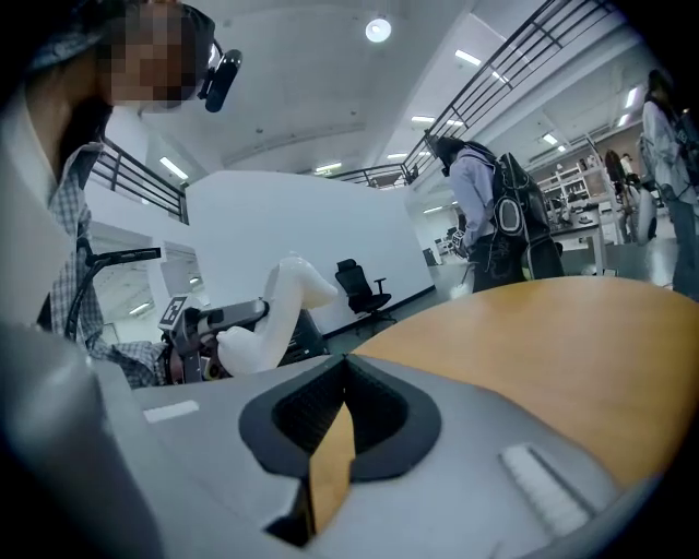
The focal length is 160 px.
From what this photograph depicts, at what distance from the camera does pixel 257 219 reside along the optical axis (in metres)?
2.246

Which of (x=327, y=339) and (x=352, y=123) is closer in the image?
(x=327, y=339)

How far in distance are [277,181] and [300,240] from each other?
1102mm

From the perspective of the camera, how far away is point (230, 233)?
213.1 centimetres

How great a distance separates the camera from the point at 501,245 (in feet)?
2.172

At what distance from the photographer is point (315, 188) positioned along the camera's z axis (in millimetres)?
2509

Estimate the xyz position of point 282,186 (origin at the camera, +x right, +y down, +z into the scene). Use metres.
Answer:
(-1.091, -1.455, 2.375)

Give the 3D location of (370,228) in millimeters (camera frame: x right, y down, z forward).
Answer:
(354, -792, 2697)

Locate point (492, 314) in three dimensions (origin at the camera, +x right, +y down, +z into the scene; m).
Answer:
(0.433, 0.120, 0.404)

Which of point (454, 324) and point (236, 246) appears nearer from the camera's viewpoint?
point (454, 324)

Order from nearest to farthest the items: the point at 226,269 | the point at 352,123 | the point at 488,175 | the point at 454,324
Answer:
1. the point at 454,324
2. the point at 488,175
3. the point at 226,269
4. the point at 352,123

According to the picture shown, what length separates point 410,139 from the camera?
5.227 m

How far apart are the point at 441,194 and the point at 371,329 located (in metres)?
5.304

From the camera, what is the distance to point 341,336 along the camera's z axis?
231.8cm

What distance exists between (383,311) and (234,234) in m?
2.620

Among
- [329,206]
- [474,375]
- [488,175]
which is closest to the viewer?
[474,375]

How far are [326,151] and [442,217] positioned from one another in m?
5.221

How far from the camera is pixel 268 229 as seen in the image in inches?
89.82

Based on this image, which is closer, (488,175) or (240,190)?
(488,175)

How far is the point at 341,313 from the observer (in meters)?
2.463

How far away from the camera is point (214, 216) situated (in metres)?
2.069

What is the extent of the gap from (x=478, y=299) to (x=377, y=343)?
16.75 inches

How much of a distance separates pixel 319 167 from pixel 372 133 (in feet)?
8.299
